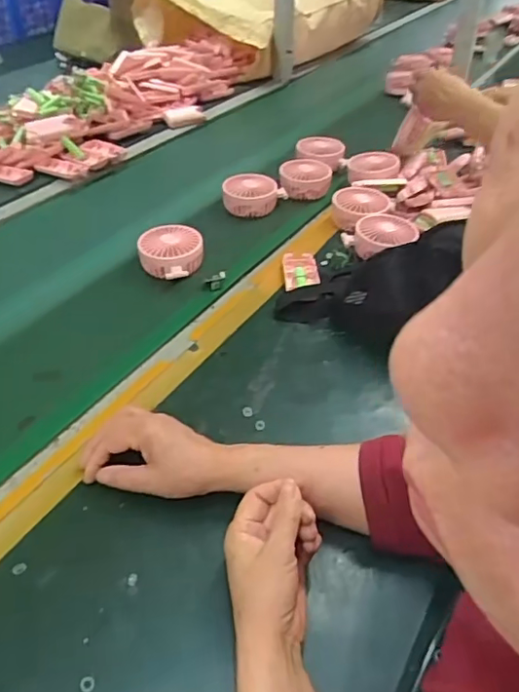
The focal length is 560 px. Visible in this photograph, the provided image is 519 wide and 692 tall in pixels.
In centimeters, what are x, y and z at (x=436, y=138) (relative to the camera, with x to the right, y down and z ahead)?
(34.3, -40.0, 108.0)

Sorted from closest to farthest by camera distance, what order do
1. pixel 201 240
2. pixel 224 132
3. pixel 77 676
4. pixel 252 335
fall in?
pixel 77 676, pixel 252 335, pixel 201 240, pixel 224 132

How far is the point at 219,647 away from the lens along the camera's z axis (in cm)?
43.3

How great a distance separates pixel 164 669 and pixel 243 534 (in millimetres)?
112

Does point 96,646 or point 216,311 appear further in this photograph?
point 216,311

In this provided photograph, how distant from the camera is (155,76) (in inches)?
48.88

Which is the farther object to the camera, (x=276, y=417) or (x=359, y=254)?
(x=359, y=254)

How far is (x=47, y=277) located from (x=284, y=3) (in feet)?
3.069

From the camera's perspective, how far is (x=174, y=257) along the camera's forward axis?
75.4cm

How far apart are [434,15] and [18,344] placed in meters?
1.921

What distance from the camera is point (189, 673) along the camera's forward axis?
0.419m

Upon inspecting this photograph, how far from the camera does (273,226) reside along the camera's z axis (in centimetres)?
90.5

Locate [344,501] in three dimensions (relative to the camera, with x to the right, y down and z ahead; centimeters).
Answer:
(7.3, 13.3, 48.1)

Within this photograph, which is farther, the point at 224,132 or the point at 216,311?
the point at 224,132

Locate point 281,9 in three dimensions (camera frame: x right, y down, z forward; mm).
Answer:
(52, -784, 1309)

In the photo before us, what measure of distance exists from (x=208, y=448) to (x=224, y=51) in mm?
1203

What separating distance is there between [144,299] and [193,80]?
2.349 ft

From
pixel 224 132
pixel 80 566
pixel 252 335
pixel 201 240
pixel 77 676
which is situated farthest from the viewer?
pixel 224 132

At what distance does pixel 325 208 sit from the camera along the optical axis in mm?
939

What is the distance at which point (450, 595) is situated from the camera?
1.508 feet

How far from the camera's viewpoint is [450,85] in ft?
3.012

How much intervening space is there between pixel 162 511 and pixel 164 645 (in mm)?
112

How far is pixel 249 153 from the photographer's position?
116.3cm
